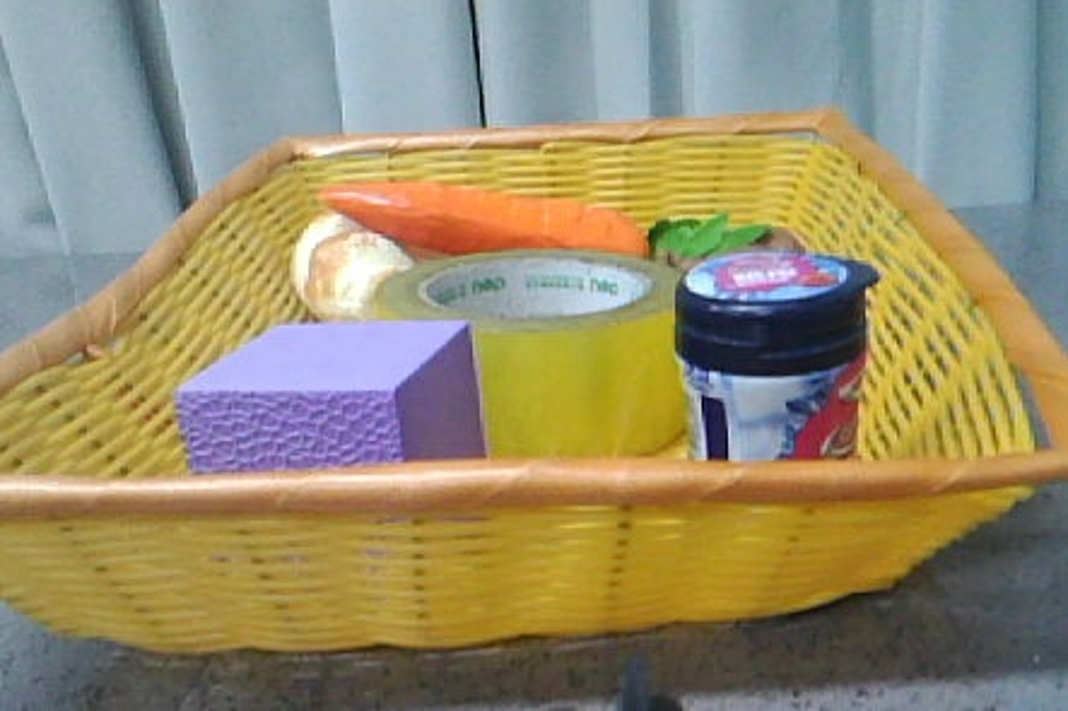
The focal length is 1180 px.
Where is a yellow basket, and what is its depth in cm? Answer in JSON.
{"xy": [505, 557], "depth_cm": 26.5}
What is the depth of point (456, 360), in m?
0.33
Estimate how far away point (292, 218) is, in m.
0.56
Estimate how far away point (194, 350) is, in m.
0.44
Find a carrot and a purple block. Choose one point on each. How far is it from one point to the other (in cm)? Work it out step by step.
Carrot: at (435, 215), depth ≈ 50.0 cm
Purple block: at (317, 391), depth ≈ 28.8 cm
Difference across the image ≈ 8.8 cm
Depth difference = 50.0 - 28.8 = 21.2 cm
Distance = √(difference across the image² + depth difference²) = √(8.8² + 21.2²) = 23.0 cm
